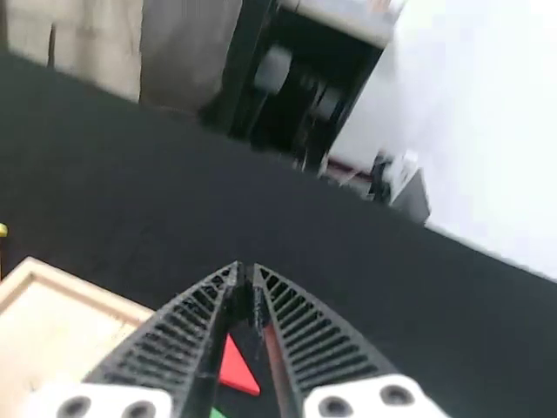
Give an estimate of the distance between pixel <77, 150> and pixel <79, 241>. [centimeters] 11.5 centimeters.
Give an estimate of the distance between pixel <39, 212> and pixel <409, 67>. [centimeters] 120.2 centimeters.
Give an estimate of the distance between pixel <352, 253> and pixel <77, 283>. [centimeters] 25.0 centimeters.
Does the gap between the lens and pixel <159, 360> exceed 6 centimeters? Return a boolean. True
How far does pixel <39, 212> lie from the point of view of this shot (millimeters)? 330 millimeters.
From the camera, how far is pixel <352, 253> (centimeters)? 40.3 centimeters.
